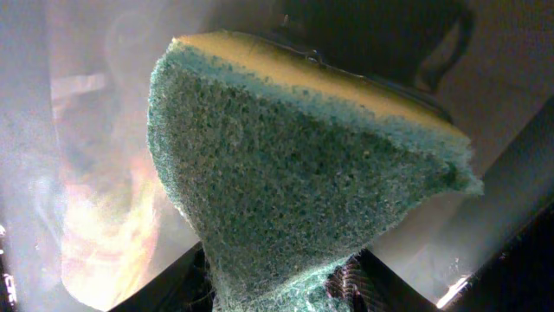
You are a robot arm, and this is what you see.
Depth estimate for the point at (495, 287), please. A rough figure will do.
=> 10 cm
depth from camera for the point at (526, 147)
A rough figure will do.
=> 8 cm
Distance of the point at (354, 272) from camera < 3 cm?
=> no
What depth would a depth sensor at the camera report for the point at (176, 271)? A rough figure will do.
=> 7 cm
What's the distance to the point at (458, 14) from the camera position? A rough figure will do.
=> 7 cm
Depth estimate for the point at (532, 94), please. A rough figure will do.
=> 7 cm
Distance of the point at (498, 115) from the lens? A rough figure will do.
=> 8 cm
